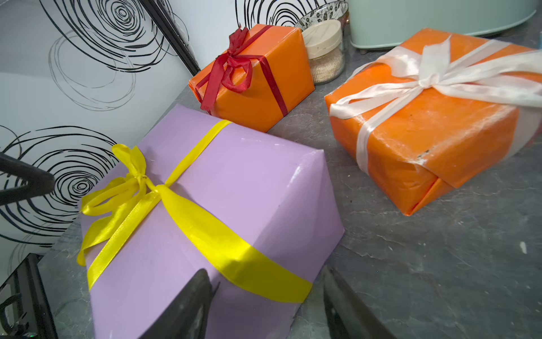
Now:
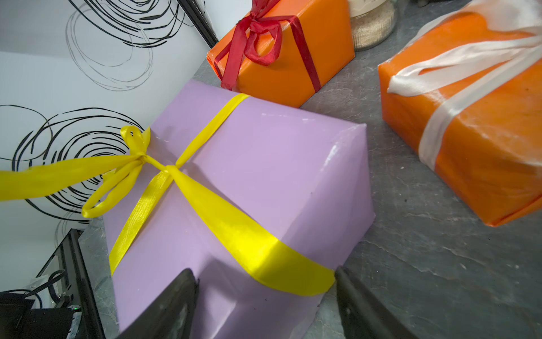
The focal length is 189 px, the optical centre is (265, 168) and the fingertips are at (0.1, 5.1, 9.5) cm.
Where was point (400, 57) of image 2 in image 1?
[339, 91]
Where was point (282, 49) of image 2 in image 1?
[252, 81]
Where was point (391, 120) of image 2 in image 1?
[339, 139]
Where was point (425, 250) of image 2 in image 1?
[365, 239]
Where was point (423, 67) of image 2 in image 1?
[351, 98]
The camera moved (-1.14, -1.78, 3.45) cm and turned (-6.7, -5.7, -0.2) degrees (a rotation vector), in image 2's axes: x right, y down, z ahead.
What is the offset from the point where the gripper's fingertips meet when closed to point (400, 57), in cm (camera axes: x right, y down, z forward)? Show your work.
In image 1: (339, 91)
Lens distortion: small
Without the rotation = (339, 91) rotated by (6.7, 5.7, 0.2) degrees = (367, 60)
Parallax in x = 367 - 400 = -33 px
Pixels from centre = 367 - 265 = 102 px
Depth = (focal length · move right - pixels from centre · move ahead) / parallax = (189 · (-1.14) - 102 · 3.45) / (-33) = (-215.46 - 351.9) / (-33) = -567.36 / (-33) = 17.2 cm
Right of the camera ≈ 12.4 cm
Down from the camera ≈ -9.4 cm
From the fingertips = (right, down, depth) - fingertips = (12.4, -9.4, 17.2) - (0.1, 5.1, 9.5) = (12.3, -14.5, 7.7) cm
Between the fingers? no
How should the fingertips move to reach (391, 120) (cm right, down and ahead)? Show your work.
In image 1: (339, 139)
Lens distortion: small
Without the rotation = (339, 139) rotated by (6.7, 5.7, 0.2) degrees = (364, 114)
Parallax in x = 364 - 391 = -27 px
Pixels from centre = 364 - 265 = 99 px
Depth = (focal length · move right - pixels from centre · move ahead) / parallax = (189 · (-1.14) - 99 · 3.45) / (-27) = (-215.46 - 341.55) / (-27) = -557.01 / (-27) = 20.6 cm
Right of the camera ≈ 13.8 cm
Down from the camera ≈ -4.9 cm
From the fingertips = (right, down, depth) - fingertips = (13.8, -4.9, 20.6) - (0.1, 5.1, 9.5) = (13.7, -10.0, 11.1) cm
Between the fingers? no
